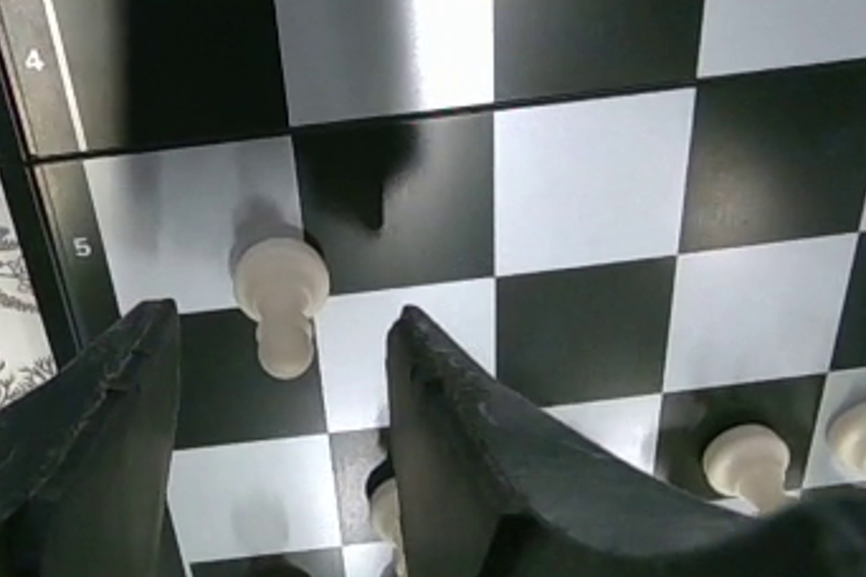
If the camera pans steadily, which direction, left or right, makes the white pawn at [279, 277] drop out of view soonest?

right

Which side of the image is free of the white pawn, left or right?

right

